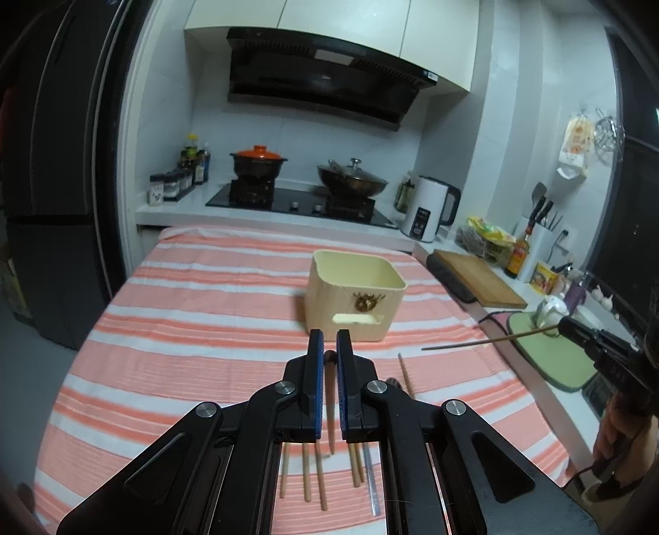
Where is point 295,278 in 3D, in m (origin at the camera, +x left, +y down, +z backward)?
(0.076, 0.015, -0.618)

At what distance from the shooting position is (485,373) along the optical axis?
428mm

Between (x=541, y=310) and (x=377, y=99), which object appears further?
(x=377, y=99)

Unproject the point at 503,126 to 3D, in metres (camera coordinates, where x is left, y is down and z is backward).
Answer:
(-0.794, -0.660, -0.798)

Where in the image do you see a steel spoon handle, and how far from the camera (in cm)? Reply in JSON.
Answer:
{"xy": [372, 477], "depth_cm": 23.8}

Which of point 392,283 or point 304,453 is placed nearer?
point 304,453

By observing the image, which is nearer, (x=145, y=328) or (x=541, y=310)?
(x=145, y=328)

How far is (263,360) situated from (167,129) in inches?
38.48

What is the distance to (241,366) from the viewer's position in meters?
0.36

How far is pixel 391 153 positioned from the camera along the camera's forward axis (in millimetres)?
1292

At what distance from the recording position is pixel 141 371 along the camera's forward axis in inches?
11.46

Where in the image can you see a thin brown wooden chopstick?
(329, 405)

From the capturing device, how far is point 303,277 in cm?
62.8

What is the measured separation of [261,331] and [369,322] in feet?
0.64

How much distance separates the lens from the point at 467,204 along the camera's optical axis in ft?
3.21

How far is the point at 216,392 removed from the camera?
30.7cm

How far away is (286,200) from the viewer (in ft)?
3.43

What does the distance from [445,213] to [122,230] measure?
1173mm
